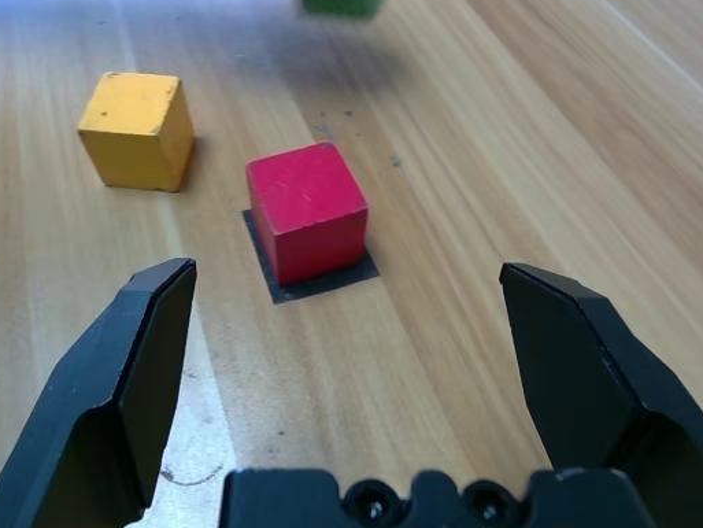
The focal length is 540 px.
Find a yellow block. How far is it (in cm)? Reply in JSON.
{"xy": [136, 126], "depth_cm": 23.9}
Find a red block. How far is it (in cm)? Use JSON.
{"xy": [309, 209], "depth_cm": 21.2}
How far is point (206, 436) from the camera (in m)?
0.202
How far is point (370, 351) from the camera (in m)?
0.221
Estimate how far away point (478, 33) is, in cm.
33.8
